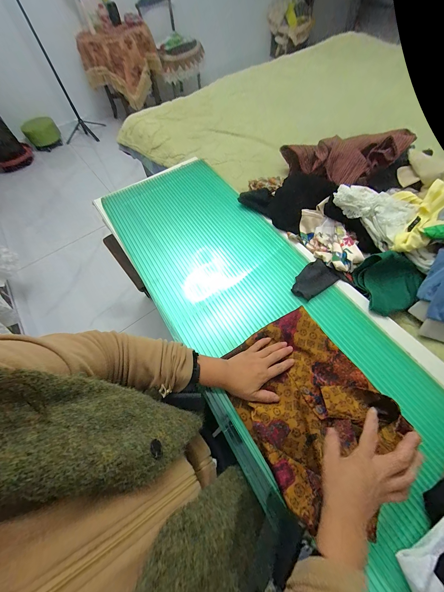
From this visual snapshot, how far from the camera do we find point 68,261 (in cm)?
132.2

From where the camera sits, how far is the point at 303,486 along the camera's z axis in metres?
0.352

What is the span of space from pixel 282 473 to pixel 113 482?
29.8 centimetres

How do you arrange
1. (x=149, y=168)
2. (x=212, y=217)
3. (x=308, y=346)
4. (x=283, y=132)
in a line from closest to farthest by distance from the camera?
1. (x=308, y=346)
2. (x=212, y=217)
3. (x=283, y=132)
4. (x=149, y=168)

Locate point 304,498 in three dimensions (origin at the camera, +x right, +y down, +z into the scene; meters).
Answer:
(0.131, 0.321, 0.348)

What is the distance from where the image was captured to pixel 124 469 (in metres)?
0.184

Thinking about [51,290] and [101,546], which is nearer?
[101,546]

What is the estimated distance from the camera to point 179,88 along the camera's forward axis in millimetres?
1971

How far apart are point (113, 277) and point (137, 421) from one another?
133.5cm

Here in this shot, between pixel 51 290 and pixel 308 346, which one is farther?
pixel 51 290

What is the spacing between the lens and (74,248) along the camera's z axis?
1.337 m

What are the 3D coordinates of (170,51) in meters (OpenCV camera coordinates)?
(-0.379, -1.793, 1.608)

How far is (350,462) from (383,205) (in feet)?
1.976

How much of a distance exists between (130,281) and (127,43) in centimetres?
138.4

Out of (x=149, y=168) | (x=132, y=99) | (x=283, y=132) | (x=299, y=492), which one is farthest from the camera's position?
(x=132, y=99)

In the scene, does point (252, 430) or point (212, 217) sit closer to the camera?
point (252, 430)

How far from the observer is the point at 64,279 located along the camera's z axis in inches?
52.48

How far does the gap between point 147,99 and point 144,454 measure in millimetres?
2439

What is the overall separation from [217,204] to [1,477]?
28.73 inches

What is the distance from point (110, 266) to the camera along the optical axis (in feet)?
4.589

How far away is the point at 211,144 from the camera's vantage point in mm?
930

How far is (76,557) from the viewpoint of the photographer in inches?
5.71

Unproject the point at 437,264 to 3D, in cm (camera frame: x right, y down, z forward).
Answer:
(48.8, -7.2, 49.7)
